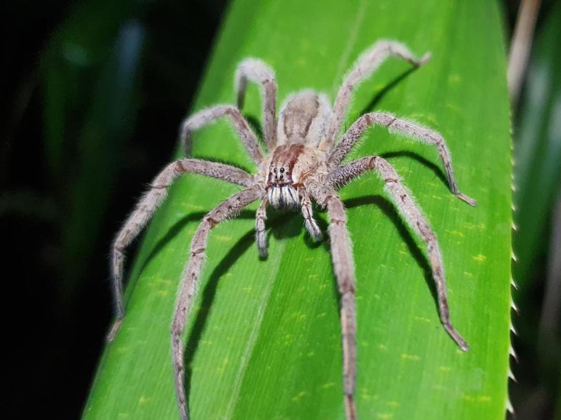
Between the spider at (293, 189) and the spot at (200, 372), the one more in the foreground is the spot at (200, 372).
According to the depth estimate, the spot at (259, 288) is nine centimetres from the camera.
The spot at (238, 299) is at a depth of nine centimetres.
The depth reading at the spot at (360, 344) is eight centimetres.
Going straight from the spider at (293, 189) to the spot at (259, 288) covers two centimetres.
